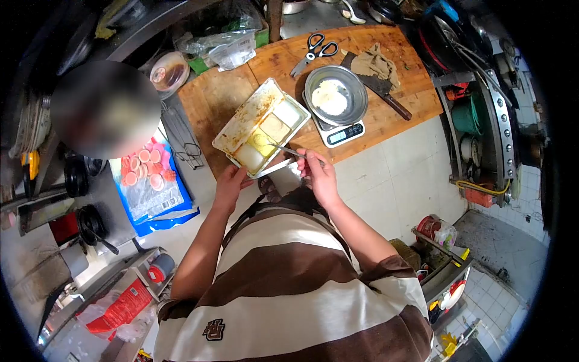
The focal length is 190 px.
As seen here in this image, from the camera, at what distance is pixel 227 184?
1.349ft

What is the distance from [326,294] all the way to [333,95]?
0.460 metres

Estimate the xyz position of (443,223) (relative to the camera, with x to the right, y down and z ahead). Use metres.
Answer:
(1.403, 0.281, 1.015)

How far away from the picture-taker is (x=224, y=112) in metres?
0.469

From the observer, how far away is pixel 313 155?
0.368m

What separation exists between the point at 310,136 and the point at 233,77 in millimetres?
279

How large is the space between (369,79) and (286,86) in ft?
0.872

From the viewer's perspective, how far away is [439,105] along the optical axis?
1.436 ft

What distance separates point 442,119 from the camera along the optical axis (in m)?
1.087

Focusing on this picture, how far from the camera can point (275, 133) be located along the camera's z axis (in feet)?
1.498

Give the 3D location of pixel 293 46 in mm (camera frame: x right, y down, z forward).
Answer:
(61, -429, 430)

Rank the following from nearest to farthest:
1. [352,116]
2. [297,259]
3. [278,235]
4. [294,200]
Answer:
[297,259], [278,235], [352,116], [294,200]

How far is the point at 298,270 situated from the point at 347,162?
1.141 m

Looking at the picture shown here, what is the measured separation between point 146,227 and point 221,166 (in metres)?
0.382

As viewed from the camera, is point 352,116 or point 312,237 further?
point 352,116

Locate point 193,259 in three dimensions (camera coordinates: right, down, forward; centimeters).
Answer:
(-16.2, 14.1, 33.5)

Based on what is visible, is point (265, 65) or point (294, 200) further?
point (294, 200)

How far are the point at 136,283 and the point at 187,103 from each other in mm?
1290

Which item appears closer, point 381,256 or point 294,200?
point 381,256

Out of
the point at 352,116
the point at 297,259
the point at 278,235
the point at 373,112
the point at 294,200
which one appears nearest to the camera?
the point at 297,259

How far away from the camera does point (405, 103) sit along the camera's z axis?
0.449 meters

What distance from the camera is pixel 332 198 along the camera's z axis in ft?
1.188

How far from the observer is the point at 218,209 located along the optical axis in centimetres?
39.6
